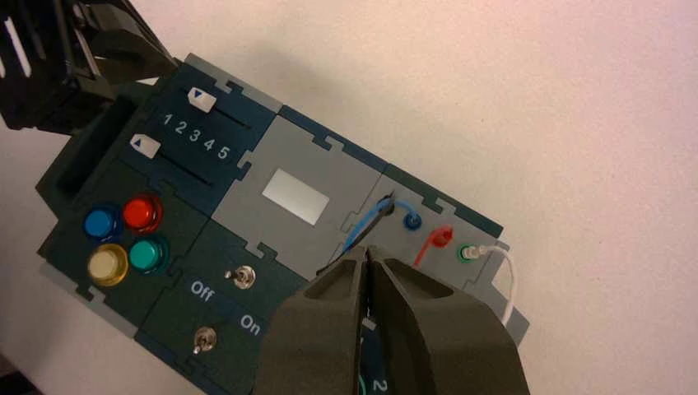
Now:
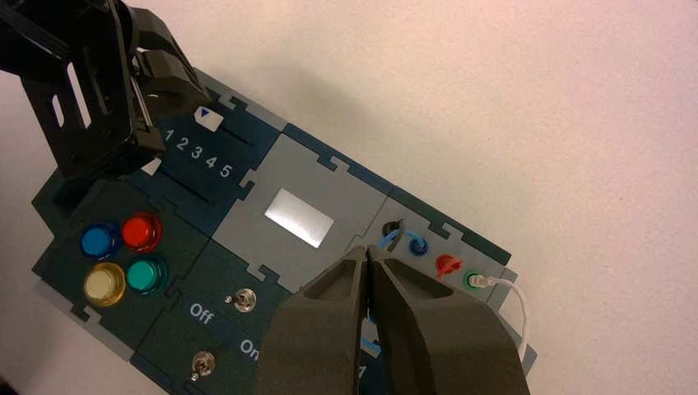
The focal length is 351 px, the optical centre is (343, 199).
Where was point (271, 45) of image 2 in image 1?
[266, 33]
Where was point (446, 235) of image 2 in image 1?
[439, 210]
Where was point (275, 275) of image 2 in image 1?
[273, 252]
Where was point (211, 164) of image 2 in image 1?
[209, 147]
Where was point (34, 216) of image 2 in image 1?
[39, 202]
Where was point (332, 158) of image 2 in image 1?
[327, 138]
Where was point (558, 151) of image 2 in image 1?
[550, 130]
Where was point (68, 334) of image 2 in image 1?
[74, 319]
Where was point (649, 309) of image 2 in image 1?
[641, 283]
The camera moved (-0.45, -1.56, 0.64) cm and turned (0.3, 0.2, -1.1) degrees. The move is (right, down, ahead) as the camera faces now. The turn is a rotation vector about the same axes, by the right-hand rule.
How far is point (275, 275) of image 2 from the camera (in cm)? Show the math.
Match in image 1: (273, 252)
Lens distortion: small
Without the rotation = (273, 252) rotated by (-0.3, -0.2, 1.1) degrees = (271, 253)
Shift in y = 253 - 275 = -22 px
Pixels from centre = 253 - 199 = 54 px
Depth = (focal length * move down - pixels from centre * move ahead) / shift = (351 * (-1.56) - 54 * 0.64) / (-22) = (-547.56 - 34.56) / (-22) = -582.12 / (-22) = 26.5 cm
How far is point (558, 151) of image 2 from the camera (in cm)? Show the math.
Match in image 1: (550, 130)
Lens distortion: small
Without the rotation = (550, 130) rotated by (-0.3, -0.2, 1.1) degrees = (549, 136)
Shift in y = 136 - 151 = -15 px
Pixels from centre = 136 - 199 = -63 px
Depth = (focal length * move down - pixels from centre * move ahead) / shift = (351 * (-1.56) - (-63) * 0.64) / (-15) = (-547.56 - (-40.32)) / (-15) = -507.24 / (-15) = 33.8 cm
